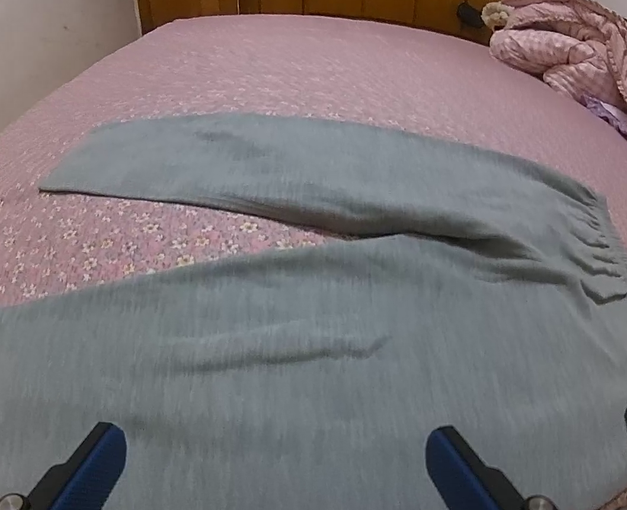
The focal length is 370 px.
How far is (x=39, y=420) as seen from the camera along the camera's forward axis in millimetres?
140

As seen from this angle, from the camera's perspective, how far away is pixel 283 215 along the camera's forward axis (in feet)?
0.84

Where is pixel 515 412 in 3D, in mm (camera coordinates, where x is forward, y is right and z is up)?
(151, 104, -73)

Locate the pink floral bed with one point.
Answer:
(99, 239)

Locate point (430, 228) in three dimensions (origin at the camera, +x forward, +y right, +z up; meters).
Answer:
(0.242, 0.080, 0.020)

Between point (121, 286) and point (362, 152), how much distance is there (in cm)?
23.5

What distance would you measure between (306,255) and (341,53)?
0.61 m

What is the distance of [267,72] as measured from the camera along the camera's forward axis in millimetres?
544

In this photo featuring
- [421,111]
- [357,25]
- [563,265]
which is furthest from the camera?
[357,25]

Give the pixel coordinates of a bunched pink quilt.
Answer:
[591, 55]

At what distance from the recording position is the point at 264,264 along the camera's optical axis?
20.9 cm

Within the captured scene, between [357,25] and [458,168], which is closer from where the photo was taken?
[458,168]

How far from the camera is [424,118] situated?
0.40 m

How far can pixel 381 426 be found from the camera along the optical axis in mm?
148

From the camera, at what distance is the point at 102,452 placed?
0.260ft

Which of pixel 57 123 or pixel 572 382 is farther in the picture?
pixel 57 123

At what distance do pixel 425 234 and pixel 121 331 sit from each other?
0.658 ft

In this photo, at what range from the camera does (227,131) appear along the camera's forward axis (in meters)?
0.37

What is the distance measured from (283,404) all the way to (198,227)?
0.14 metres
